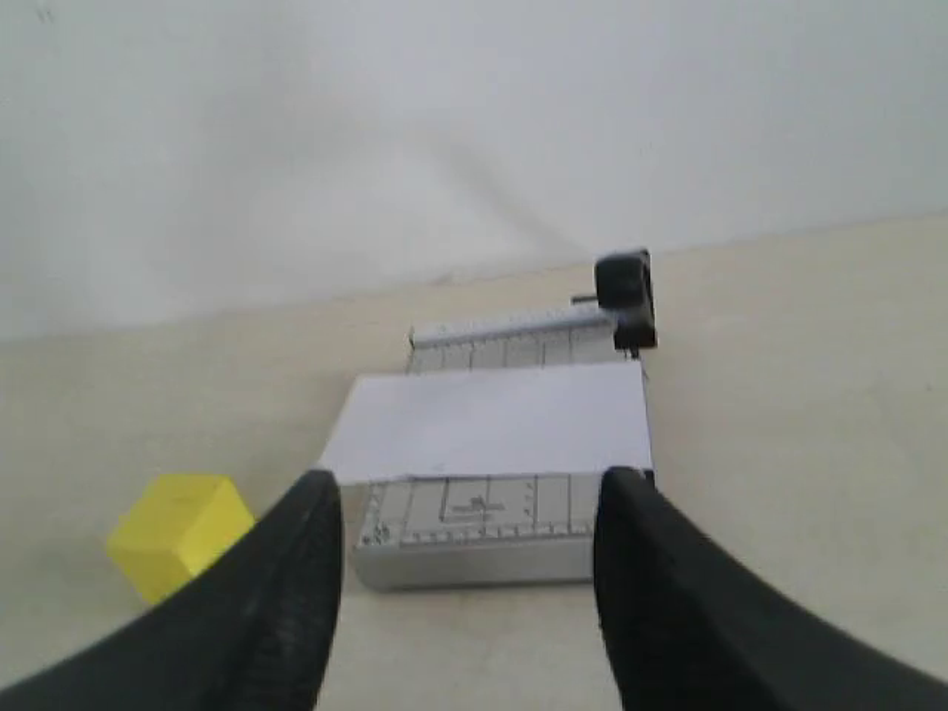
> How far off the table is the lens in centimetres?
36.9 centimeters.
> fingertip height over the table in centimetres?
27.9 centimeters.
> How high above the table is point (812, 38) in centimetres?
17.0 centimeters.
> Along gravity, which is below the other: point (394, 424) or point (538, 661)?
Point (538, 661).
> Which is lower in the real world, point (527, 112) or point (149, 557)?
Point (149, 557).
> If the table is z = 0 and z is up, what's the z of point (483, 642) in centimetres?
0.0 centimeters.
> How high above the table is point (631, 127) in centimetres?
12.8 centimeters.
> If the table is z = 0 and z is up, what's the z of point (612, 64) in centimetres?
18.5 centimeters.
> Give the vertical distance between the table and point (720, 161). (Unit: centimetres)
8.1 centimeters.
